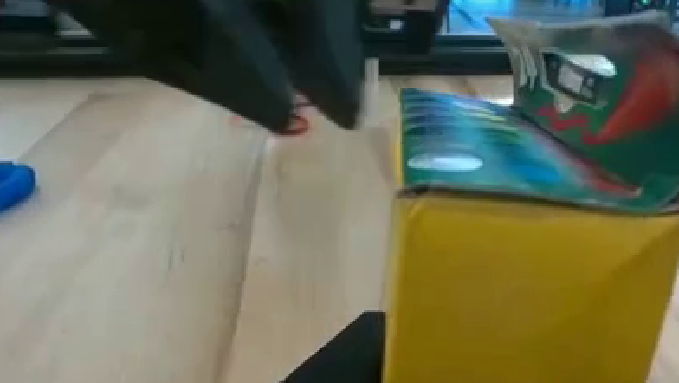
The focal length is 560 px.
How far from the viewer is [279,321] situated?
20.3cm

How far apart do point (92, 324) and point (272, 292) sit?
63 millimetres

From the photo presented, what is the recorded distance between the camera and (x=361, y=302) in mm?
211

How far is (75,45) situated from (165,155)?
222 mm

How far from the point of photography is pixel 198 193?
0.30 m

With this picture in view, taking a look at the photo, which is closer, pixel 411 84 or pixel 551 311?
pixel 551 311

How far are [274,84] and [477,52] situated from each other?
37.9 cm

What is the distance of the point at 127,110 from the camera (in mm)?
416

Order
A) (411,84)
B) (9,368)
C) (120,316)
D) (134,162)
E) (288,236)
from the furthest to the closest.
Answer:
(411,84) > (134,162) > (288,236) > (120,316) > (9,368)

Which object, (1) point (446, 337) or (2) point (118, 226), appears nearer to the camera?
(1) point (446, 337)

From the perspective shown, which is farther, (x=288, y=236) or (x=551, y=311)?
(x=288, y=236)

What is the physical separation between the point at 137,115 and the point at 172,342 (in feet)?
0.81

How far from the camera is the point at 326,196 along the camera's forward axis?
29.0 cm

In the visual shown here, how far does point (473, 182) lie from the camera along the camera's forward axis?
0.167 ft

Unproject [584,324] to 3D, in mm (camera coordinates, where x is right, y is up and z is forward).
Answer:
(23, -13, 50)

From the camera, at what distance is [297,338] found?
0.19 metres

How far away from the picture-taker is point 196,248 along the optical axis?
0.25 meters

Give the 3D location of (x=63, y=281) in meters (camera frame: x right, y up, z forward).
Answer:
(-0.107, -0.036, 0.230)

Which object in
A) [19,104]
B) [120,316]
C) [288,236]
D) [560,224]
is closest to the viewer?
[560,224]

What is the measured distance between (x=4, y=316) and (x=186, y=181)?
0.12 m

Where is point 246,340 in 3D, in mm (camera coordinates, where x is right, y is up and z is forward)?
(-31, -51, 194)

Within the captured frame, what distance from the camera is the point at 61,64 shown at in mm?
487
